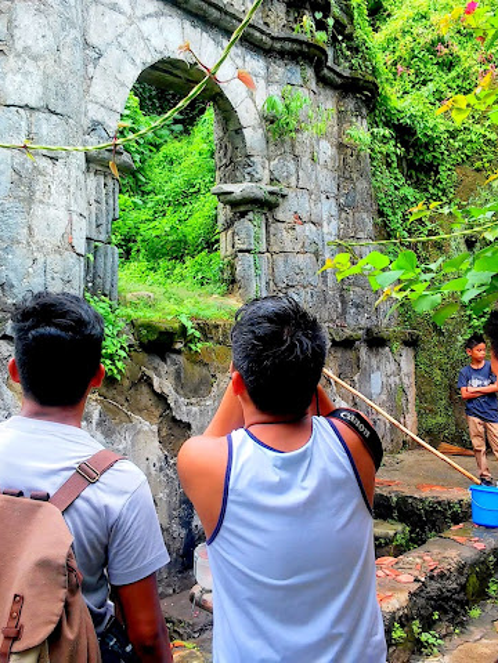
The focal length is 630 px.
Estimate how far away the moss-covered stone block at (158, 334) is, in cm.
425.0
